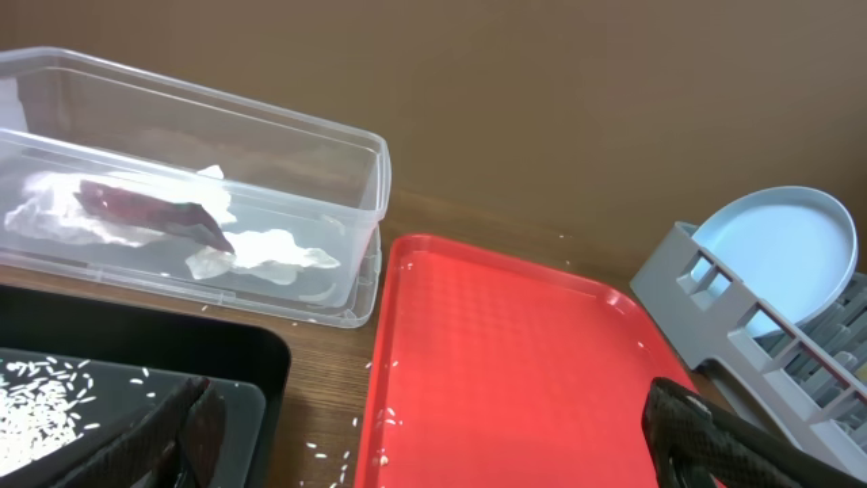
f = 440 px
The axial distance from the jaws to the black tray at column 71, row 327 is 5 in.
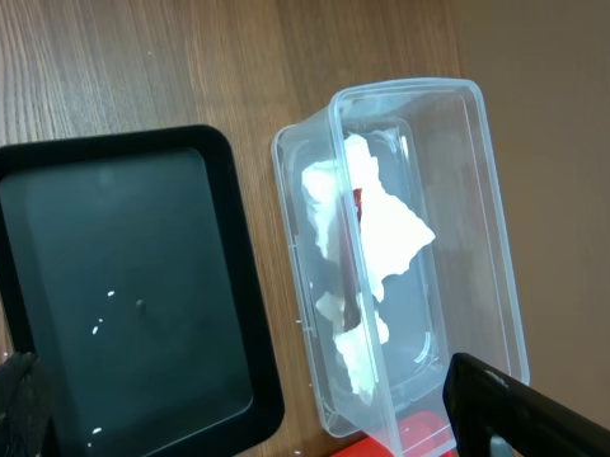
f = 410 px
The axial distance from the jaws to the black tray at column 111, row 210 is 9 in.
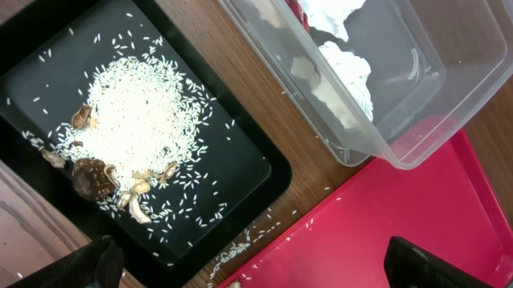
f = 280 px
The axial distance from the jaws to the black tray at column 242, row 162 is 8 in.
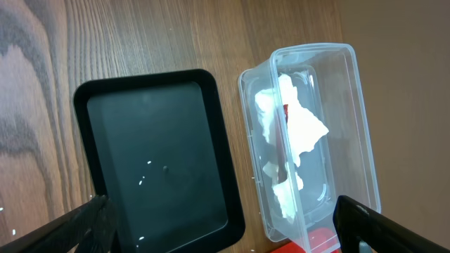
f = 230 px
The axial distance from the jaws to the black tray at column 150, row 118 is 9 in.
